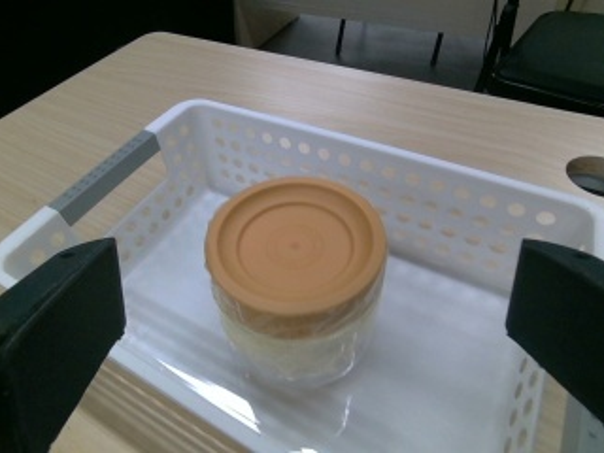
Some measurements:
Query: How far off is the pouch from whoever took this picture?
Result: pouch not visible
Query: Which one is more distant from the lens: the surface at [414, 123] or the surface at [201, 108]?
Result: the surface at [414, 123]
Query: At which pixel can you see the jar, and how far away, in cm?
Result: [297, 278], 17.2 cm
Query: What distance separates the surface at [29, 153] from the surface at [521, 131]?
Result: roughly 46.0 cm
